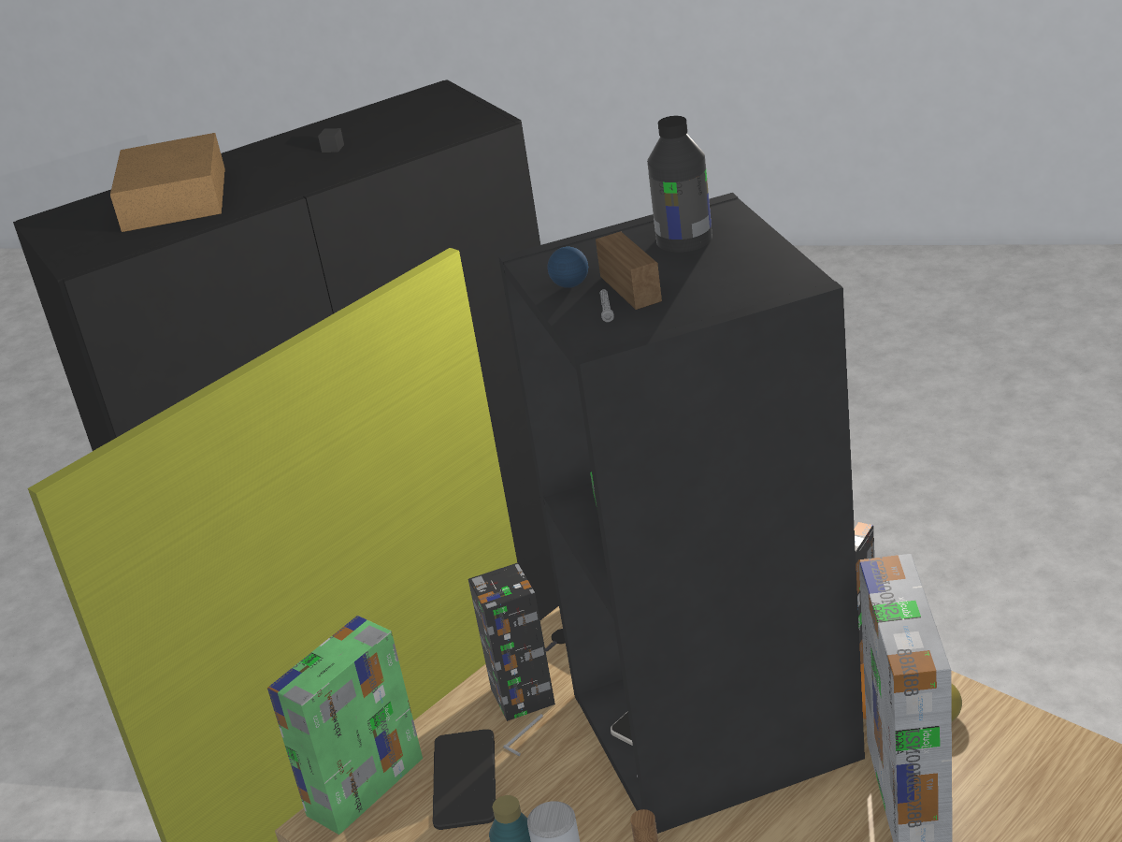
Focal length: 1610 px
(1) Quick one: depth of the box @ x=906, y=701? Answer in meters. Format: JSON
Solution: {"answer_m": 1.68}
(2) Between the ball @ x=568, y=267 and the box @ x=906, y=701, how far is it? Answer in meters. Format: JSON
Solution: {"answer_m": 0.57}
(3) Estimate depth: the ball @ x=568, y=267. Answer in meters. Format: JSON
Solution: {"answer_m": 1.66}
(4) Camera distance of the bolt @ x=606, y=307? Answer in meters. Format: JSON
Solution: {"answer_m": 1.62}
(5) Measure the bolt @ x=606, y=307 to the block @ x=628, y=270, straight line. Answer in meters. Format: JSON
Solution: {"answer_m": 0.04}
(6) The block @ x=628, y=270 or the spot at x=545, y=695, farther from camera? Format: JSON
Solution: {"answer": "spot at x=545, y=695"}
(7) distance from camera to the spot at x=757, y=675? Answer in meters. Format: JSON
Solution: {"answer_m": 1.83}
